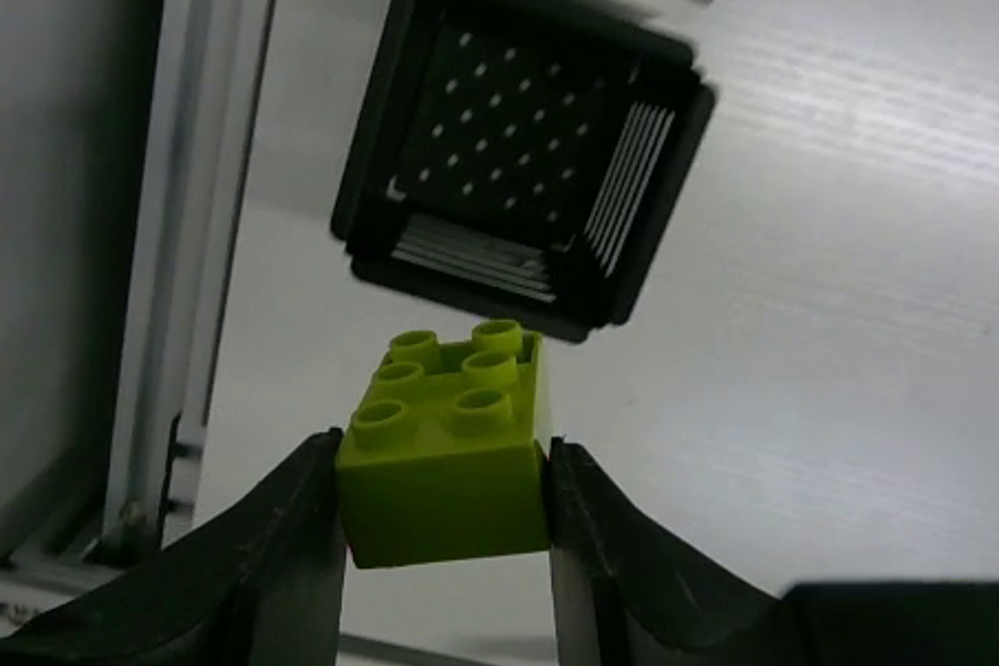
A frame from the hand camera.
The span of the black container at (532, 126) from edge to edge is eighty-five millimetres.
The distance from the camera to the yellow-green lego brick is one hundred twenty-eight millimetres.
